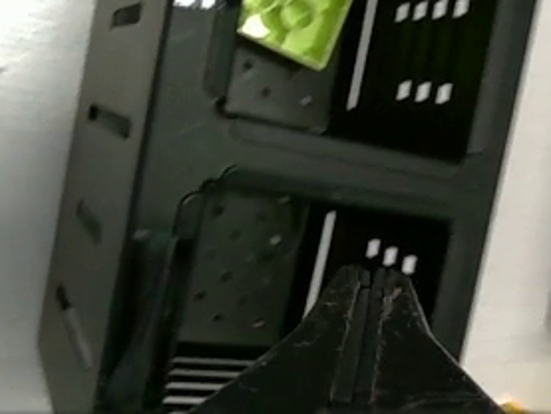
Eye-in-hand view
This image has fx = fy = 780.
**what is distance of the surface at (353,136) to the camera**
Close to 12.0 inches.

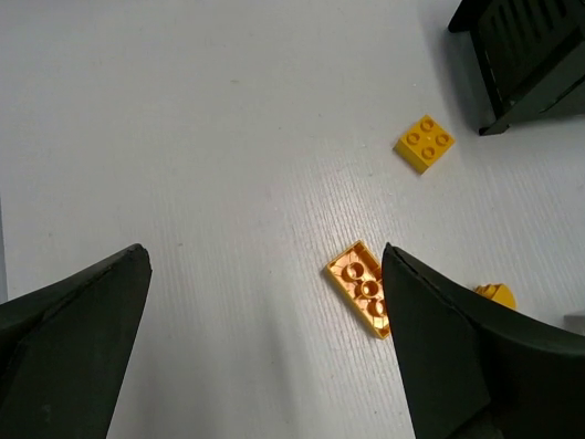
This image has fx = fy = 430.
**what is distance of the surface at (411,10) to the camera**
Close to 15.1 inches.

